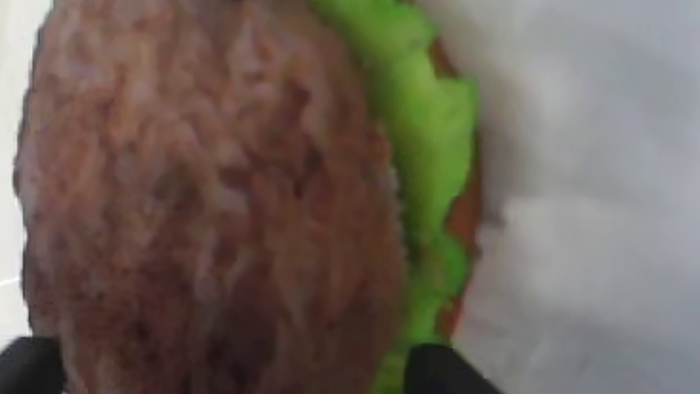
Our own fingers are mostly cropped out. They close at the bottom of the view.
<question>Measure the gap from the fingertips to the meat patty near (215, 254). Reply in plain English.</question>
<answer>Measured at the fingertips, my distance to the meat patty near (215, 254) is 23 mm.</answer>
